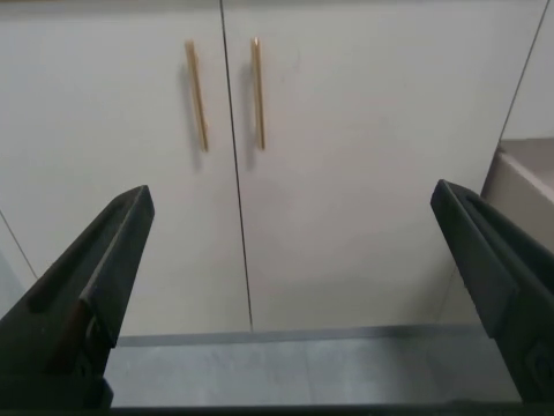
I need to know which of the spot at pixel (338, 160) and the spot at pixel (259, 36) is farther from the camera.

the spot at pixel (338, 160)

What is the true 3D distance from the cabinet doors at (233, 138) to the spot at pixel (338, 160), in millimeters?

145 mm

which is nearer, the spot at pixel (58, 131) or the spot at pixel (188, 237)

the spot at pixel (58, 131)

